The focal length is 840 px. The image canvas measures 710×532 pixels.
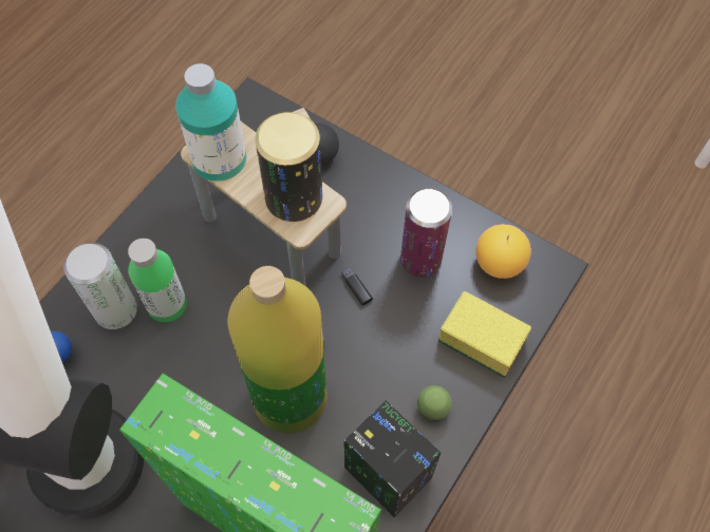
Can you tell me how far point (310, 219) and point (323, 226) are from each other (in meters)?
0.018

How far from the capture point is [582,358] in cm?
174.1

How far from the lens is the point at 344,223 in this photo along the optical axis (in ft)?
3.653

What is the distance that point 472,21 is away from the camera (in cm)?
216.2

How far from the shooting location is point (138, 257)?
0.928 metres

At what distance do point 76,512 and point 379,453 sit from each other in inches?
13.27

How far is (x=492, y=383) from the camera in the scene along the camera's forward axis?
3.322ft

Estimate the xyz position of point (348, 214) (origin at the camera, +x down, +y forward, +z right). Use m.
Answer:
(-0.068, 1.119, -0.009)

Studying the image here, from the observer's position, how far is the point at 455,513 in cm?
159.6

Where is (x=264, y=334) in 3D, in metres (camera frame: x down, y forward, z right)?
(0.061, 0.758, -0.081)

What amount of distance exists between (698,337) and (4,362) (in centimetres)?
147.8

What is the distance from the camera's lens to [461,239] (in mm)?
1103

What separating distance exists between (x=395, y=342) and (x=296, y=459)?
0.380m

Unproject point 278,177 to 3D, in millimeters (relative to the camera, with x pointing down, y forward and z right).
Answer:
(-91, 874, -79)

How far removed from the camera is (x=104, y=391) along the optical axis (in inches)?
32.27

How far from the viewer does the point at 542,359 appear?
1.740 meters
